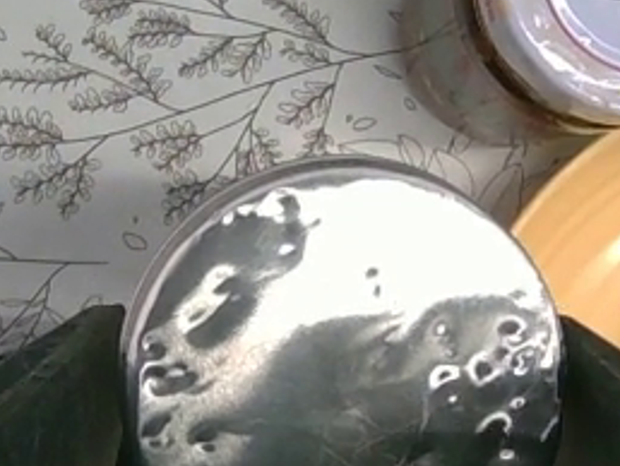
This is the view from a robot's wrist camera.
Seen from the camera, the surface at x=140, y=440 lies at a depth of 4.6 inches.
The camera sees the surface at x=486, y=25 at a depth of 7.2 inches.
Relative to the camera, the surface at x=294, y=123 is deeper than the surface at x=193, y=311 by 5.8 inches.
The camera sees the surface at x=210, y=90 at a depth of 10.3 inches.
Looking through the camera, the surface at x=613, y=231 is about 10.6 inches away.
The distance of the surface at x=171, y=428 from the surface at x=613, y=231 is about 7.3 inches.
